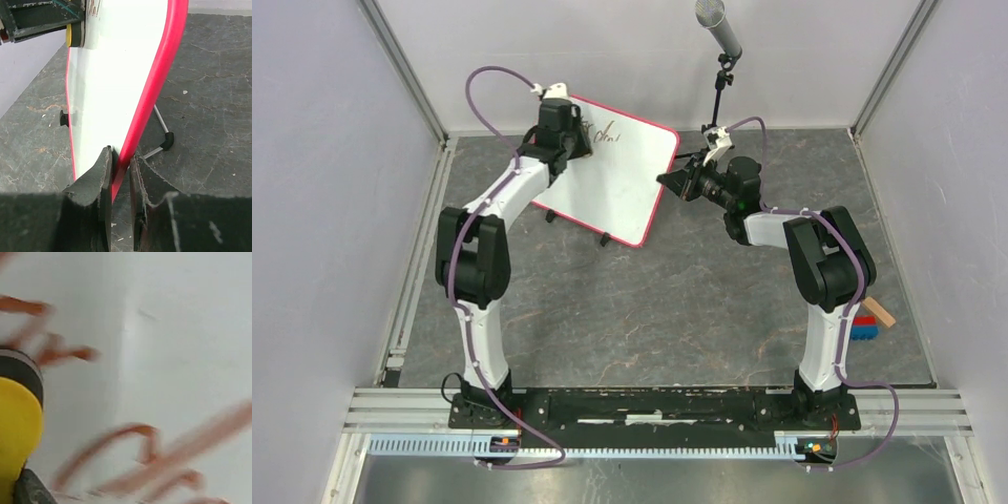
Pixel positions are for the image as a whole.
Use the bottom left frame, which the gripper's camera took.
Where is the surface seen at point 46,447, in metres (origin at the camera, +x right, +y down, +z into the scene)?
(-0.021, 0.018, 0.146)

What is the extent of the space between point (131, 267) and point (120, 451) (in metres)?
0.05

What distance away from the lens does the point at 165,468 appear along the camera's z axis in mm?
152

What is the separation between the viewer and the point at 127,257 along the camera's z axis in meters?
0.13

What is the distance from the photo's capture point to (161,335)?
13.8 centimetres

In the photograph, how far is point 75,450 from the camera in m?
0.15

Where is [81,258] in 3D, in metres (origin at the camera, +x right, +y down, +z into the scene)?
(-0.010, -0.027, 0.130)

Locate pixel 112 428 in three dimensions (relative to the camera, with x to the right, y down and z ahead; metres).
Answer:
(-0.004, 0.013, 0.146)

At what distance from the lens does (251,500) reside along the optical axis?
15.8 cm

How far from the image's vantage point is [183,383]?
143 millimetres

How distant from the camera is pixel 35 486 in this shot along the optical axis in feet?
0.41

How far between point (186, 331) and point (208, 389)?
1.6 cm

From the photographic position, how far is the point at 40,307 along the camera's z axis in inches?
5.23

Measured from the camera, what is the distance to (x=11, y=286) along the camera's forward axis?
13.0 cm

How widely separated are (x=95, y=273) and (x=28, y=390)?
0.03m
